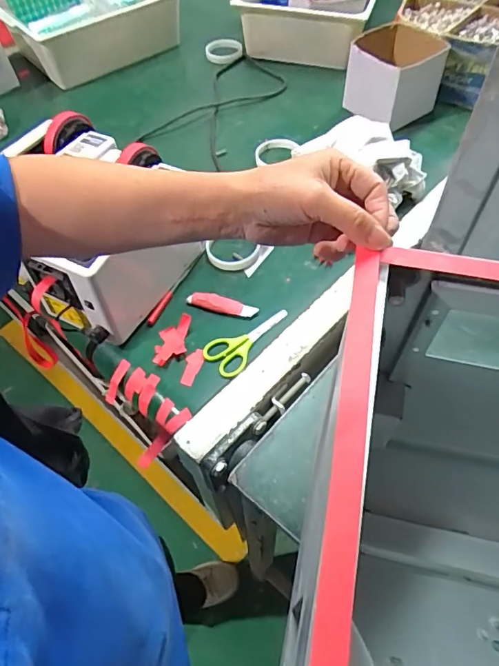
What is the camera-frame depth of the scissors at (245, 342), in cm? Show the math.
Edges: (202, 352), (287, 315)
Real span parallel to the image plane ≈ 12.6 cm
Span in the image = sqrt((287 - 202)^2 + (352 - 315)^2) = 93 px
Focal length ≈ 480 px
Distance from the camera = focal length * real span / span in the image = 480 * 12.6 / 93 = 65.0 cm
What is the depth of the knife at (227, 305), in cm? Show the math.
Edges: (189, 295), (255, 316)
Real span parallel to the image plane ≈ 9.7 cm
Span in the image = sqrt((255 - 189)^2 + (316 - 295)^2) = 69 px
Distance from the camera = focal length * real span / span in the image = 480 * 9.7 / 69 = 67.5 cm
